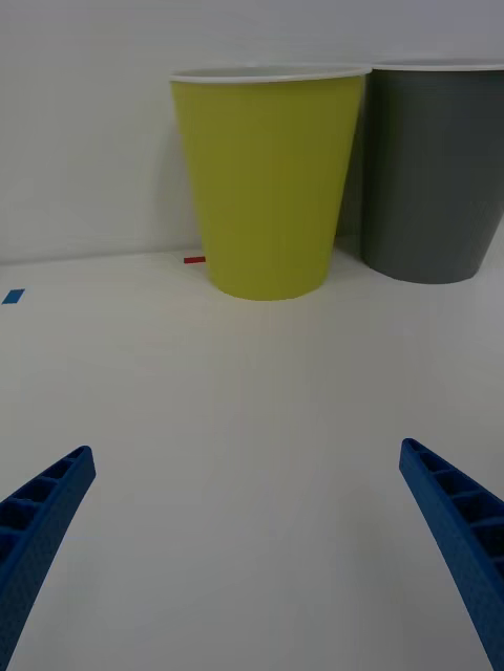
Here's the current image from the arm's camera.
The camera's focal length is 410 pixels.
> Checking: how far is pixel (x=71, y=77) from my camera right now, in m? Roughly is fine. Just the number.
0.48
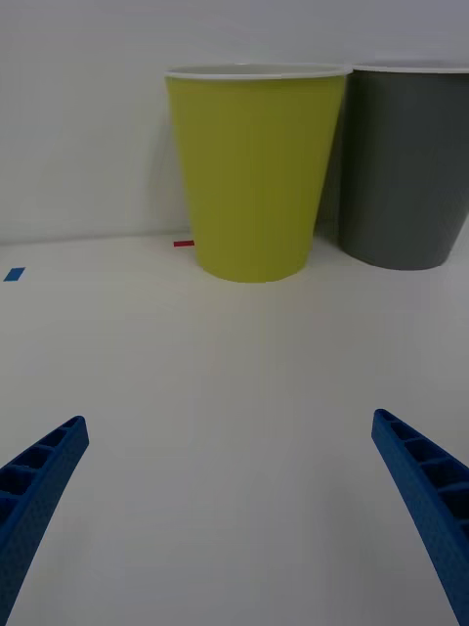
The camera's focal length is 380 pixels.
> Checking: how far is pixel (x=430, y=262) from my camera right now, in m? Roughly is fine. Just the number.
0.51
